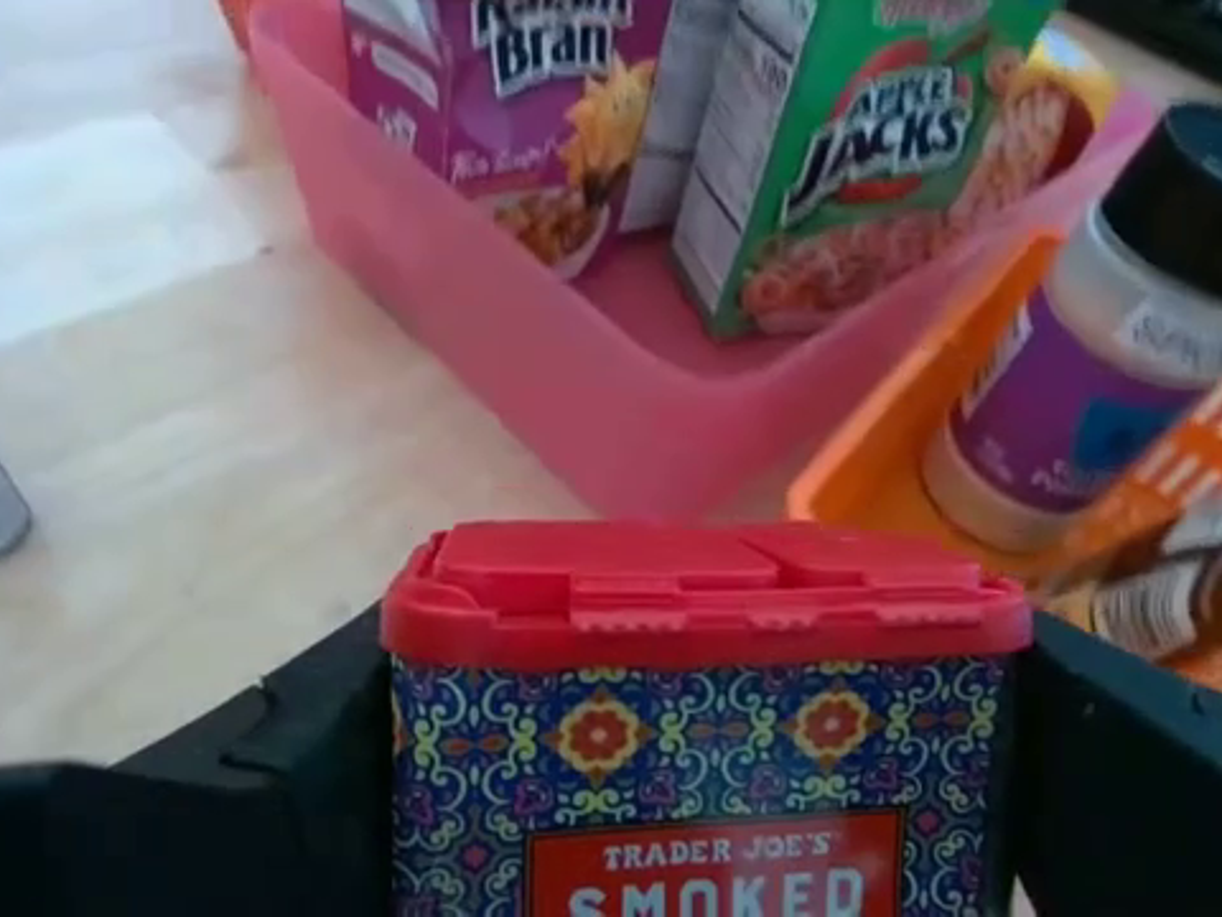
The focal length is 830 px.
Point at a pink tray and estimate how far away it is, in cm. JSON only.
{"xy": [563, 345], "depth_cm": 18.4}
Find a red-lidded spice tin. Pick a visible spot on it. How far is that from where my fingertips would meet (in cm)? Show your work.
Where the fingertips would meet: at (699, 610), depth ≈ 11.0 cm
Red-lidded spice tin: at (698, 701), depth ≈ 6.8 cm
Ahead = object depth - fingertip depth = 6.8 - 11.0 = -4.2 cm
Right of the fingertips ≈ -0.4 cm
Down from the fingertips ≈ 0.0 cm
Straight-line distance = sqrt(ahead^2 + right^2 + down^2) = sqrt((-4.2)^2 + (-0.4)^2 + 0.0^2) = 4.2 cm
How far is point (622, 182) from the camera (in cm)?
25.9
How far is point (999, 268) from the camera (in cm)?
21.6
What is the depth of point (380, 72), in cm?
20.6
